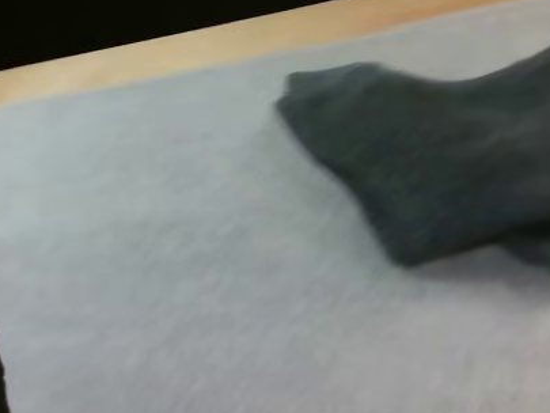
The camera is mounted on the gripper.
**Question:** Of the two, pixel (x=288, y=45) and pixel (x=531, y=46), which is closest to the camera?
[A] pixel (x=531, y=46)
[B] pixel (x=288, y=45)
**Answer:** A

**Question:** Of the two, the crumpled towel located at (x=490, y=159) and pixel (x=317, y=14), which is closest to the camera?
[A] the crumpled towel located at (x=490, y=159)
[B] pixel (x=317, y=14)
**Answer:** A

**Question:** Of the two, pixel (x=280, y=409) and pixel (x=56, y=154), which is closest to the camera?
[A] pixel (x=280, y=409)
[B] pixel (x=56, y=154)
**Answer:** A

